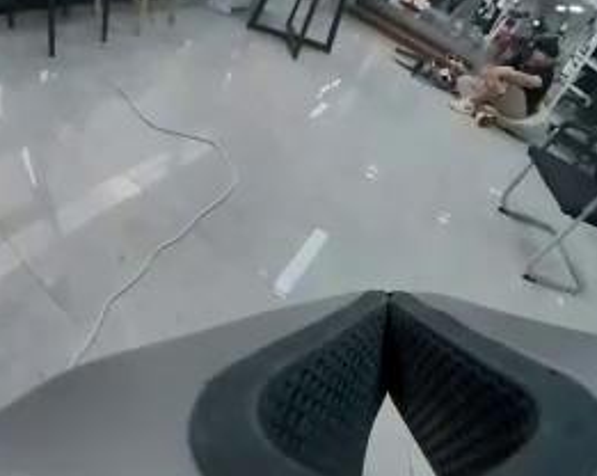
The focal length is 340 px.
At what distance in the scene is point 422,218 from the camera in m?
1.501

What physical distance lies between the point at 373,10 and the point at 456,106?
202.5 centimetres

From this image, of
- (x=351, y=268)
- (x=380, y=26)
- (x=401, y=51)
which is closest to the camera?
(x=351, y=268)

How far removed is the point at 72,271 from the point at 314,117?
1.291 meters

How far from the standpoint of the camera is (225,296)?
3.234 feet

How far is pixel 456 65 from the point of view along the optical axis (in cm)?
315.9

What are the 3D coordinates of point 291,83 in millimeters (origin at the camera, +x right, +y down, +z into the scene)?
(-66, -878, 1893)

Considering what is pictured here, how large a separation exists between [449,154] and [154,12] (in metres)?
2.104

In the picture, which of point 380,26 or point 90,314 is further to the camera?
point 380,26

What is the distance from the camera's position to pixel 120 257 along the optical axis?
93.8 centimetres

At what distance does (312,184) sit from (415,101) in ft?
5.098

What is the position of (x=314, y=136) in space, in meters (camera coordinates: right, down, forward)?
(0.067, -0.481, 1.627)

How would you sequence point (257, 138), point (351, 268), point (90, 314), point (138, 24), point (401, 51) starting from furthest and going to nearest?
point (401, 51)
point (138, 24)
point (257, 138)
point (351, 268)
point (90, 314)

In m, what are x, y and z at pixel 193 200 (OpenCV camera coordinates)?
(-0.340, -0.111, 1.144)

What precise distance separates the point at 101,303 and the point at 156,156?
555 mm

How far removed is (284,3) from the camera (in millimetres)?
2580

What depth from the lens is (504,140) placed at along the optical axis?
2.567 meters

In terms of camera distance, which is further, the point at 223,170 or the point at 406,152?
the point at 406,152

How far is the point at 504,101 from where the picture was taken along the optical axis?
2.563 meters

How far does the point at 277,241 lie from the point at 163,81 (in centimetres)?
94.4

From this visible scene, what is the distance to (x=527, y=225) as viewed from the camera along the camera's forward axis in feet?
5.812

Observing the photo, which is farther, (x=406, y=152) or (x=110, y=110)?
(x=406, y=152)

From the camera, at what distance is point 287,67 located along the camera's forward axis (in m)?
2.002
